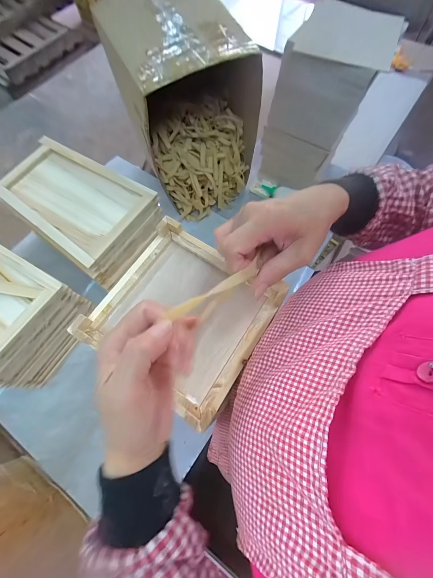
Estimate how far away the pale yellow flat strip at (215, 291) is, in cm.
21.6
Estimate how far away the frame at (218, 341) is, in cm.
33.1
